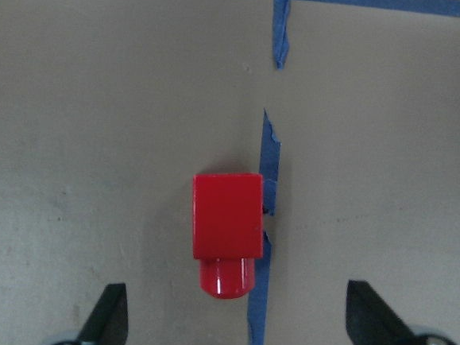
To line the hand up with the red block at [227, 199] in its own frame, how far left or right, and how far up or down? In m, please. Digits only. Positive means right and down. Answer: -0.003, -0.039
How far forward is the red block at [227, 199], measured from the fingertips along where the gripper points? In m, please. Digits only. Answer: 0.008
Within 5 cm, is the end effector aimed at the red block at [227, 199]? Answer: Yes.
